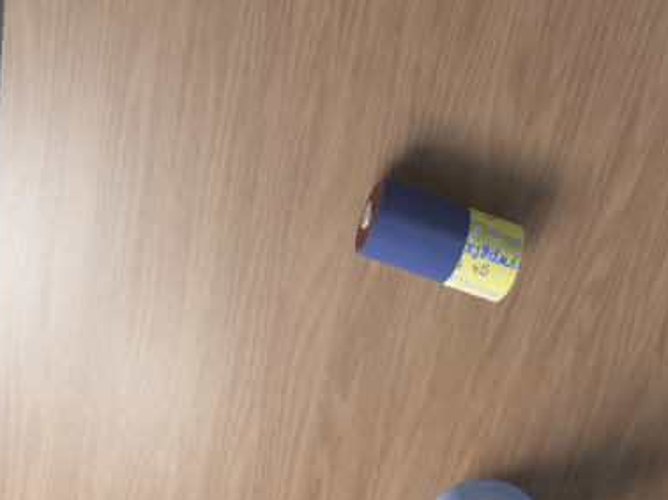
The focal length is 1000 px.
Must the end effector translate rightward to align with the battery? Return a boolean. true
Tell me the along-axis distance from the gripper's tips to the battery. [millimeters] Around 256 mm to go.
